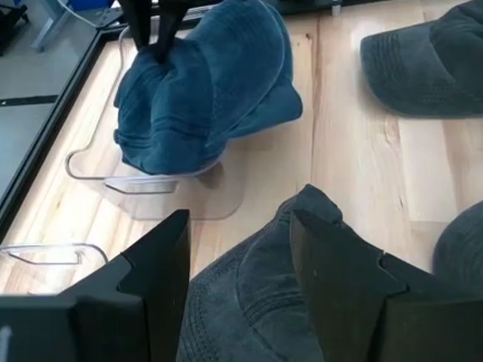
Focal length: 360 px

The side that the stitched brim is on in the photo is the right.
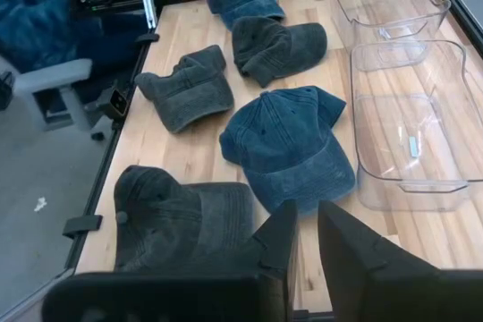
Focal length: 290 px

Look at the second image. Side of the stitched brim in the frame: right.
